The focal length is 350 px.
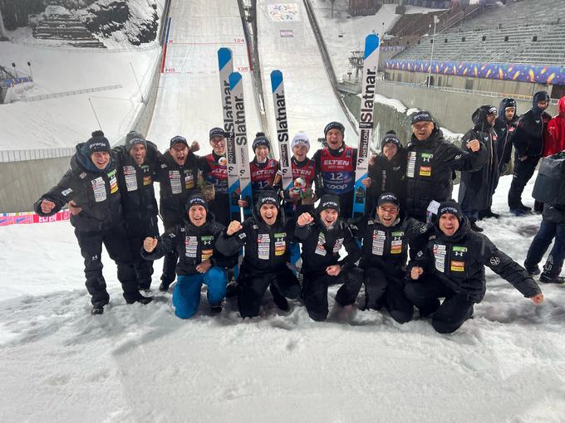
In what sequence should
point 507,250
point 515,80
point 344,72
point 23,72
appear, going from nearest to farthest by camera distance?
point 507,250 < point 515,80 < point 23,72 < point 344,72

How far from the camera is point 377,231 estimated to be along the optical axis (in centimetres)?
319

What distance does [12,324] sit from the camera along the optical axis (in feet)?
10.2

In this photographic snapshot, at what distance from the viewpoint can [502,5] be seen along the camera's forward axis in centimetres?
2811

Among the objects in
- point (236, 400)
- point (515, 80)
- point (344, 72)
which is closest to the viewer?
point (236, 400)

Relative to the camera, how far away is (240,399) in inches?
85.5

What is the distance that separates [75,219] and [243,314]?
1.78 metres

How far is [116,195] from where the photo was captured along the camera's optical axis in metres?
3.45

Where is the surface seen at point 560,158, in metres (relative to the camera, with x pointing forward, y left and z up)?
(3.18, -2.50, 0.48)

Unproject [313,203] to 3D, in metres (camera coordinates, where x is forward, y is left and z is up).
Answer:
(3.96, -0.35, 0.09)

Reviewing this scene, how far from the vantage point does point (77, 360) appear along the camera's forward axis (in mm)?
2553

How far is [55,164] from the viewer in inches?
370

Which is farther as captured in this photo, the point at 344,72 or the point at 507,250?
the point at 344,72

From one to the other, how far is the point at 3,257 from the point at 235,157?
4.21 meters

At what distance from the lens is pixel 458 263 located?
2812mm

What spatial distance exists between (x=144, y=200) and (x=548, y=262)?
161 inches

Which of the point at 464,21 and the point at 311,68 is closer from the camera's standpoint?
the point at 311,68

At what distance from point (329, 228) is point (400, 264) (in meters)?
0.73

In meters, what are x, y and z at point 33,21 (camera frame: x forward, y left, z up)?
(24.94, 17.60, 13.43)

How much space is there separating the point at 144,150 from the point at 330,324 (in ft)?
8.29

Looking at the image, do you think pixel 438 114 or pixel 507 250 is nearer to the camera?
pixel 507 250

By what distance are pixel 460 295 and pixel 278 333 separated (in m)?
1.49

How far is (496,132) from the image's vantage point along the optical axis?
4.88 m
